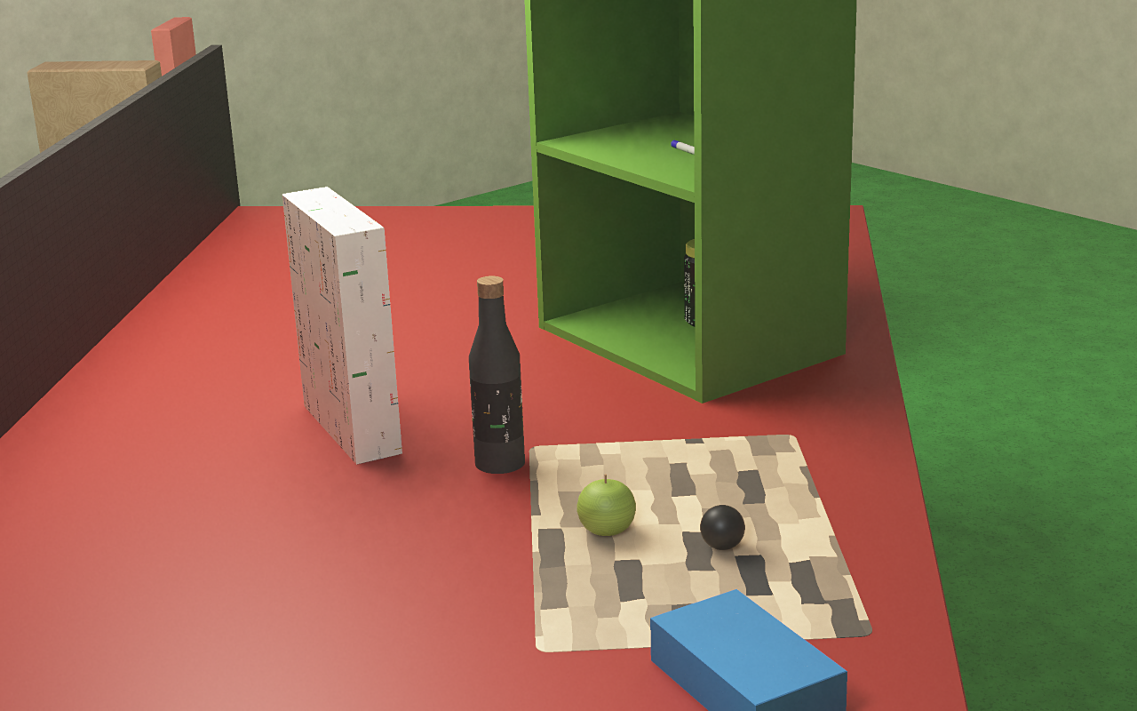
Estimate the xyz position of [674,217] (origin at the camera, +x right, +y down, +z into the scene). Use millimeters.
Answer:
(160, -208, 2423)

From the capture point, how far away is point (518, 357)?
1.868 m

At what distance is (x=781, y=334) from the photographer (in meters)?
2.122

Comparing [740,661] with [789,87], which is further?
[789,87]

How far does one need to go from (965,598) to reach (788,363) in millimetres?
1052

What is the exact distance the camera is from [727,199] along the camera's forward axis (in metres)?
1.996

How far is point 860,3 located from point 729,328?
3.813 m

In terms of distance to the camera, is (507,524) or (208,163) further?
(208,163)

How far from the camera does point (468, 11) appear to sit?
5361mm

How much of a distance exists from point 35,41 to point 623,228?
8.827 ft

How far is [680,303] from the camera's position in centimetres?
238.0

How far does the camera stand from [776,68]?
1.982 meters

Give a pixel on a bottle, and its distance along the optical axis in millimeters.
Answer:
(496, 386), 1859 millimeters

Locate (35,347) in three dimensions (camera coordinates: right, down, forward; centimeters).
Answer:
(-70.9, -1.0, 214.1)

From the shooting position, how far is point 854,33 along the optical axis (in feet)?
6.708

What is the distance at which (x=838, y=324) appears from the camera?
2.184m

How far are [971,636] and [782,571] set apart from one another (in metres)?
1.335

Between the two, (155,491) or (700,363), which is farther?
(700,363)

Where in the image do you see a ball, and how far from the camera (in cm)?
(722, 527), 168.3 cm
